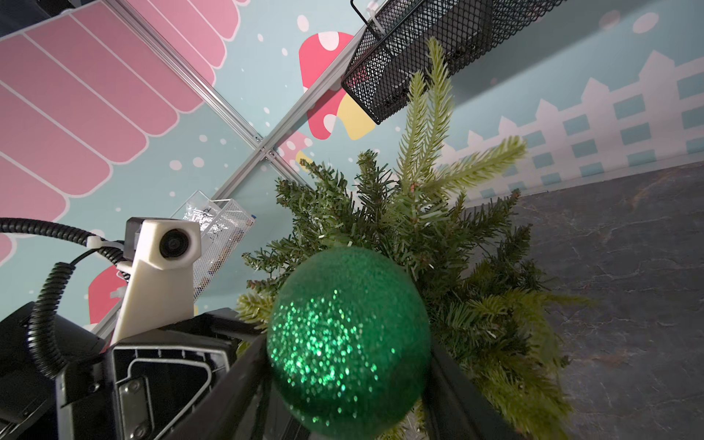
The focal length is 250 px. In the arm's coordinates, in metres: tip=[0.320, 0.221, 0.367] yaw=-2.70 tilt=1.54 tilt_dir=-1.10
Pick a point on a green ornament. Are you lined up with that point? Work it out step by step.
Green ornament: pixel (348, 345)
Spot straight below the gripper: (348, 354)
Error right in the picture ≈ 0.016 m
Error up in the picture ≈ -0.014 m (as if seen from straight overhead; perspective puts the point's pixel above the landing spot)
Picture right, in the arm's axes = (cos(yaw), sin(yaw)) = (cos(-2.70), sin(-2.70)) = (-0.904, -0.427)
Picture up, in the arm's axes = (-sin(yaw), cos(yaw)) = (0.427, -0.904)
Move = error right × picture right + error up × picture up = 0.016 × (-0.904, -0.427) + (-0.014) × (0.427, -0.904) = (-0.020, 0.006) m
Goal = tip + move = (0.320, 0.221) + (-0.020, 0.006) = (0.300, 0.227) m
Distance to move = √((-0.020)² + 0.006²) = 0.021 m
Lined up (within 0.02 m)? 0.021 ≥ 0.02, so no
